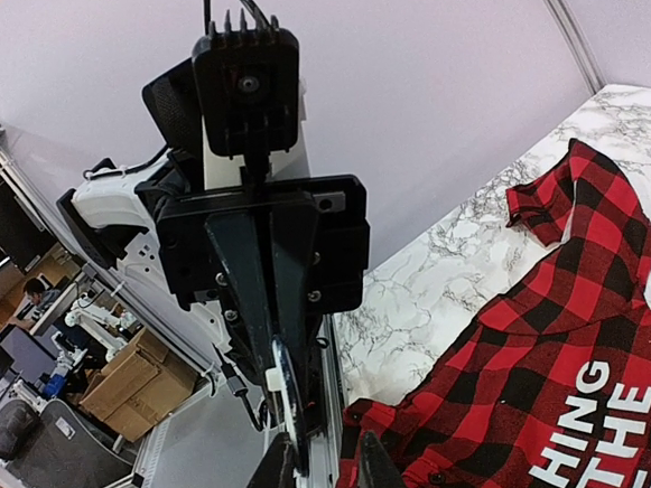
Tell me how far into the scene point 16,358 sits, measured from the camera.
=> 2.561 m
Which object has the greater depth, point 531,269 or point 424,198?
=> point 424,198
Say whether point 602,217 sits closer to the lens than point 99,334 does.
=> yes
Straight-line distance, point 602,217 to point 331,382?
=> 0.405 m
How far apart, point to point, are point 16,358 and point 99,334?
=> 2.541 m
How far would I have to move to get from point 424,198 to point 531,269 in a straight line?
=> 0.291 m
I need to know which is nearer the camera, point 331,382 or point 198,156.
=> point 198,156
